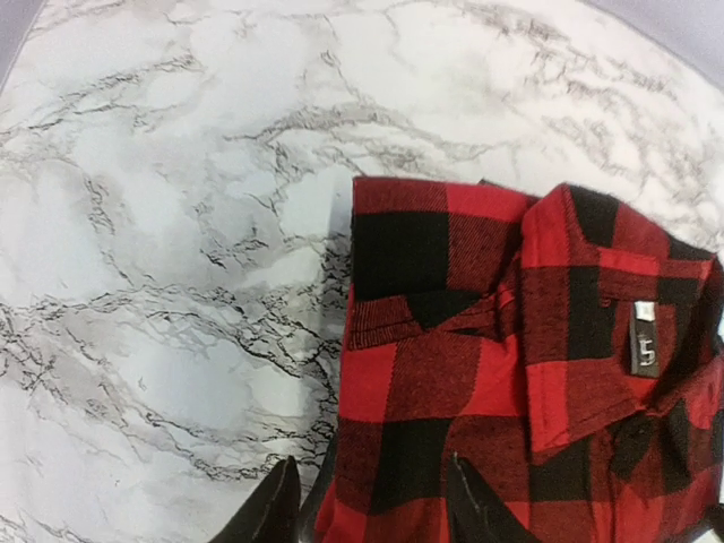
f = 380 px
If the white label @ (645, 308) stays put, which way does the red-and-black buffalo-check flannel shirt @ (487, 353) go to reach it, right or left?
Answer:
Right
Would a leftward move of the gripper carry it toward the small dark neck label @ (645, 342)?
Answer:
No
